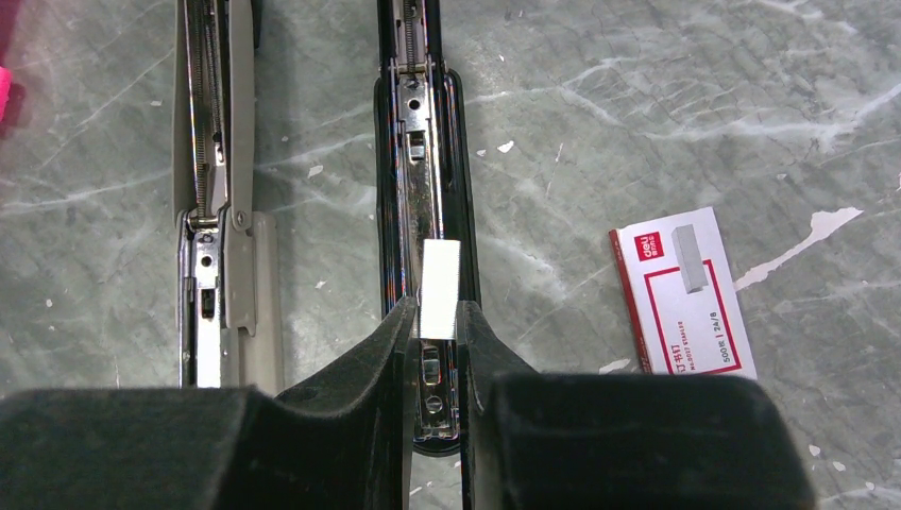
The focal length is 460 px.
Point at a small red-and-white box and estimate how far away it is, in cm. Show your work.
Pixel: (670, 254)
Opposite edges: (630, 317), (735, 292)
Apparent size = sqrt((735 - 630)**2 + (317 - 292)**2) = 108 px
Actual size ~ 4.1 cm
Distance = focal length * actual size / apparent size = 460 * 4.1 / 108 = 17.5 cm
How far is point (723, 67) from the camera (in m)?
0.195
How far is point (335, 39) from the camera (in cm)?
20.3
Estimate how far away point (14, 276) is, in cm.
20.1
